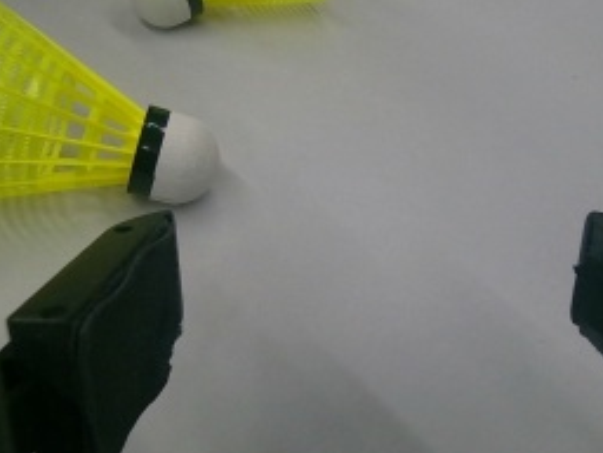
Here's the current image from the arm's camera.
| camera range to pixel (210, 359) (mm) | 131 |
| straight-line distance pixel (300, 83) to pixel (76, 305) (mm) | 156 |
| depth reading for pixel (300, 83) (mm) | 203 |
